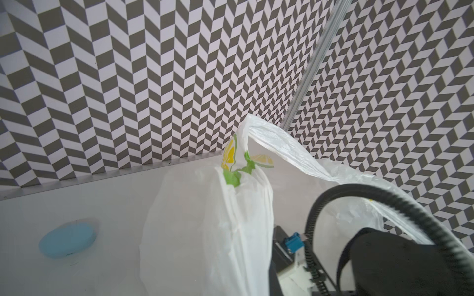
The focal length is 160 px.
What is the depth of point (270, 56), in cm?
47.8
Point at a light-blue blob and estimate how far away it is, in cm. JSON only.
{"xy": [71, 238], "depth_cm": 26.7}
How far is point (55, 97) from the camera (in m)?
0.273
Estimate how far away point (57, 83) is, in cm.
26.5
